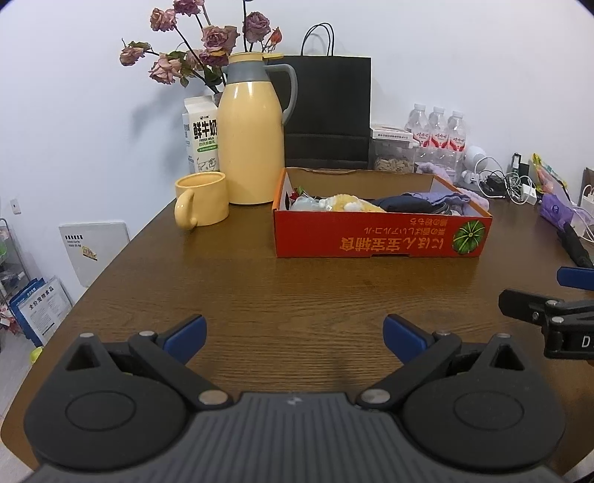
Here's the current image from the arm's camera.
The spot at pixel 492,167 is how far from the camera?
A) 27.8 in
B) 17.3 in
A)
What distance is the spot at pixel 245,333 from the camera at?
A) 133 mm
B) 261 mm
B)
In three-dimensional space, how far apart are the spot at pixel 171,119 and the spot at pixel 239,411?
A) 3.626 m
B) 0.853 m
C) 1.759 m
B)
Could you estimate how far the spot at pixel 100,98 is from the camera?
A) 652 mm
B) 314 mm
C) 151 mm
A)
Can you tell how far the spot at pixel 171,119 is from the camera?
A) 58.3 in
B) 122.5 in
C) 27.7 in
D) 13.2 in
C)
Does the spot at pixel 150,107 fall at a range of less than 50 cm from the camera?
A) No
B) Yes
A)
